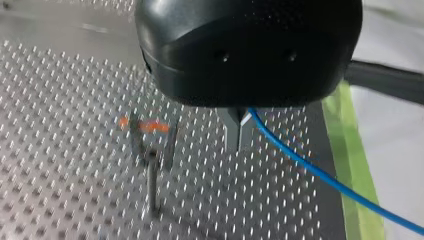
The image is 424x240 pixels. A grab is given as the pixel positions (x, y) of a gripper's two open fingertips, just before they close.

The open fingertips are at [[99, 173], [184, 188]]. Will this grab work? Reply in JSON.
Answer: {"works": false, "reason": "misses"}

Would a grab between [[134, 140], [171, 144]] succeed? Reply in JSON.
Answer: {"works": false, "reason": "too_narrow"}

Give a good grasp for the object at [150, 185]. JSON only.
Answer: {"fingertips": [[107, 136], [196, 155]]}

